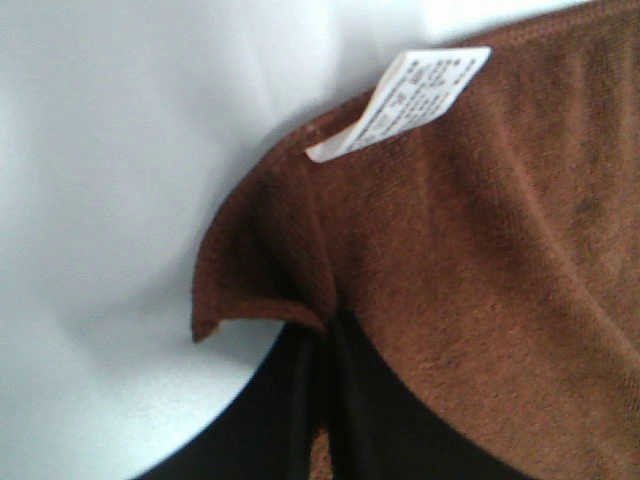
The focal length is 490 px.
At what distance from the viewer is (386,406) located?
3.05 inches

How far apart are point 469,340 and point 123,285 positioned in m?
0.09

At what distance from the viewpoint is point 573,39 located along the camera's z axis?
12.6 cm

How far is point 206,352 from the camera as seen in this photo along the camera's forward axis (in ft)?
0.36

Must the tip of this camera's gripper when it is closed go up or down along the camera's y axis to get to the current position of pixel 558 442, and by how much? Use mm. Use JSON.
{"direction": "down", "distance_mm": 43}

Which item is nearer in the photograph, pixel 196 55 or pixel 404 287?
pixel 196 55

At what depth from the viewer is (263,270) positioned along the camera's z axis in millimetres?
108

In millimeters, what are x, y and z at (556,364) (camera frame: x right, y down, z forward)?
(74, 45, 155)

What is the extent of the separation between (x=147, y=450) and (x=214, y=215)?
55mm

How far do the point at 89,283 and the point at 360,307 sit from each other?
0.06 metres

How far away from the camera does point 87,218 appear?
9.4cm

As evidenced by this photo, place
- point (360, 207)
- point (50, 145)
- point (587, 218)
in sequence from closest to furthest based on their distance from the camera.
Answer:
point (50, 145)
point (360, 207)
point (587, 218)

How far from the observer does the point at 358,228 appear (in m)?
0.12

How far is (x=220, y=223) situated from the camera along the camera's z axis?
10.1 cm

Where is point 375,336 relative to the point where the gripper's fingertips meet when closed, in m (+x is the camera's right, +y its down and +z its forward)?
(0.015, -0.002, 0.005)

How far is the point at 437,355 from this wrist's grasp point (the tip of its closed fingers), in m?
0.04

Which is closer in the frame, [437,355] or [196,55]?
[196,55]

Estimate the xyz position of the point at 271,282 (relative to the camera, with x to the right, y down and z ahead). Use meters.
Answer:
(-0.010, 0.014, 0.109)

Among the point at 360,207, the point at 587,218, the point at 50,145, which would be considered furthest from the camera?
the point at 587,218

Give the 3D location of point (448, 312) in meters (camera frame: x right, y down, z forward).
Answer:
(0.036, 0.026, 0.136)

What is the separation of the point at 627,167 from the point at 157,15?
0.436 feet

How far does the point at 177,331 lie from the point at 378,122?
62mm

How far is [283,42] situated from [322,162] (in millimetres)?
26

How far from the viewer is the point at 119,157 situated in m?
0.09

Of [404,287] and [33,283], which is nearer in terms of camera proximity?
[33,283]

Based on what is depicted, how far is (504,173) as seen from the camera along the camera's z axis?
125 mm

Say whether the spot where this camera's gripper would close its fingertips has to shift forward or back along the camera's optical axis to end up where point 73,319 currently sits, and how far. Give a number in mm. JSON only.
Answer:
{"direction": "back", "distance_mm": 23}
